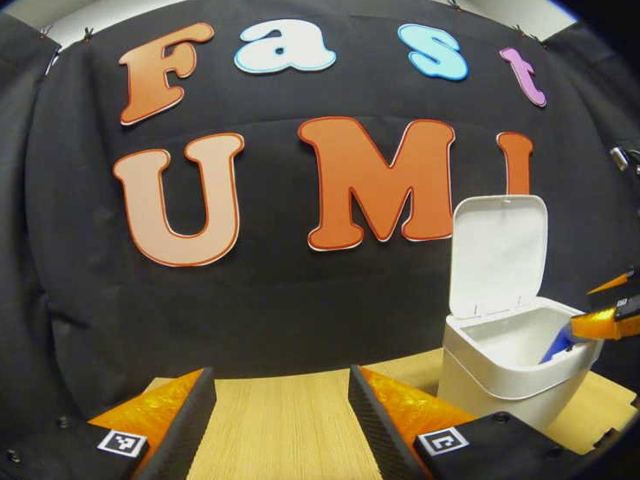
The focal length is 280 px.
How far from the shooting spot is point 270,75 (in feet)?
1.67

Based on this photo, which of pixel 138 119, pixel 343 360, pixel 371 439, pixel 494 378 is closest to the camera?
pixel 371 439

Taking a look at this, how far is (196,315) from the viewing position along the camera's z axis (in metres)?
0.56

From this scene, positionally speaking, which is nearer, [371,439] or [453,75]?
[371,439]

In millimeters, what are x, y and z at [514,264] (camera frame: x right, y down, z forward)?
(324, 39, 373)

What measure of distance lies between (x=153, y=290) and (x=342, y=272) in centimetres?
43.1

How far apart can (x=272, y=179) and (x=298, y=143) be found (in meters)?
0.10

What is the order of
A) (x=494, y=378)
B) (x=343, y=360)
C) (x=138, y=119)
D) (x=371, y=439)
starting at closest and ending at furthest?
(x=371, y=439) < (x=494, y=378) < (x=138, y=119) < (x=343, y=360)

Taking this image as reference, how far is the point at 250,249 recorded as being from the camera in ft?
1.82

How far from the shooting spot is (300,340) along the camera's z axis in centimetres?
61.2

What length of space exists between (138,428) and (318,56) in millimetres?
732

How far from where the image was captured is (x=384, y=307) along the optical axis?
2.069 ft

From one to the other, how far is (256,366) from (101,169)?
665 millimetres

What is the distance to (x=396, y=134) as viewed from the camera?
56.5cm

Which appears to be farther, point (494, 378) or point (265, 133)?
point (265, 133)

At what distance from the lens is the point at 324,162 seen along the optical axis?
546mm

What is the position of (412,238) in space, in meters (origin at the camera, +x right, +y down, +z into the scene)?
(0.211, -0.005, 0.605)

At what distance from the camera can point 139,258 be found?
0.52 m

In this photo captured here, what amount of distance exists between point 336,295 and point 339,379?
0.897ft

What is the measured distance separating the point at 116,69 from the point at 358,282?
86.9cm

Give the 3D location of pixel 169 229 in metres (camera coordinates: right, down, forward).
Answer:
(-0.312, -0.029, 0.517)

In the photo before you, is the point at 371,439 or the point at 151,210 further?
the point at 151,210

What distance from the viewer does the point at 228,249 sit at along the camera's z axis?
543 millimetres
